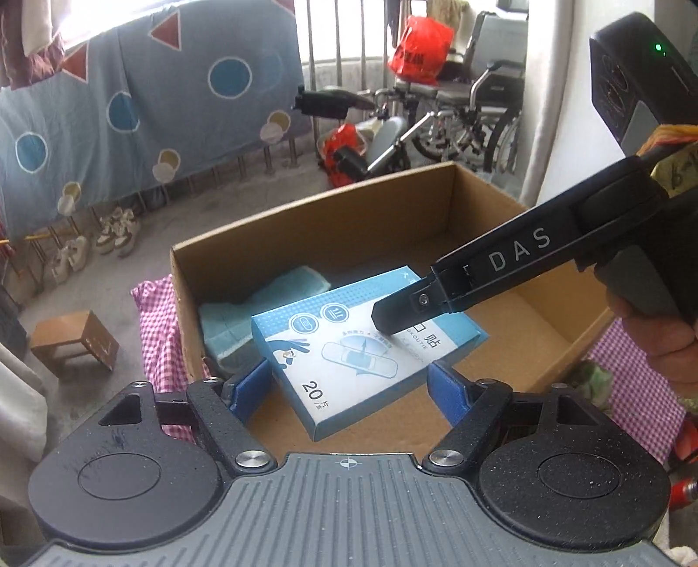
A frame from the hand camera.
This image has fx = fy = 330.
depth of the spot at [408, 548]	36 millimeters.
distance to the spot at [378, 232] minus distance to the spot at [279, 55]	-799 millimeters.
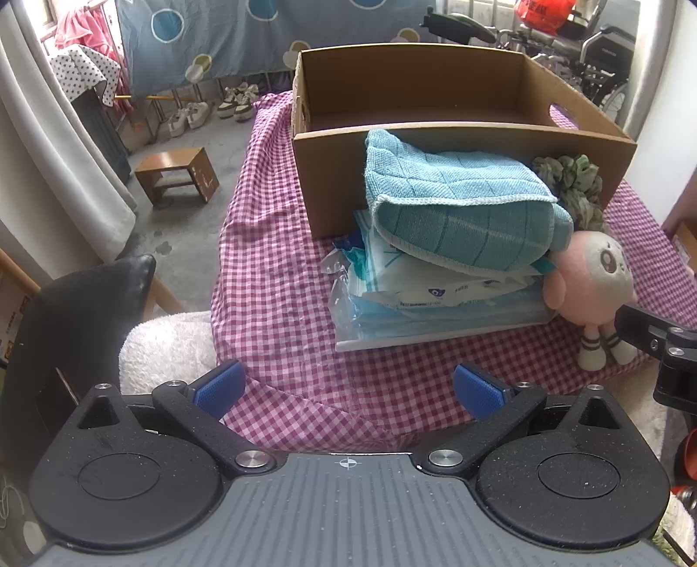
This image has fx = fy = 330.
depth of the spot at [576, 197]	225 millimeters.
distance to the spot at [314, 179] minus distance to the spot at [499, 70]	-141 millimeters.
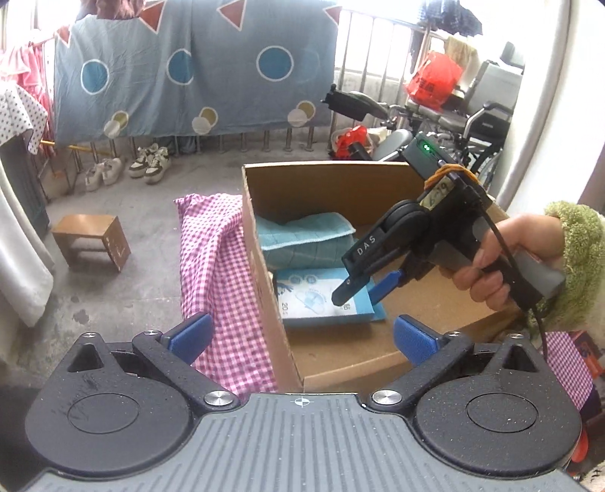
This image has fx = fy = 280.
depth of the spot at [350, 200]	406 millimeters.
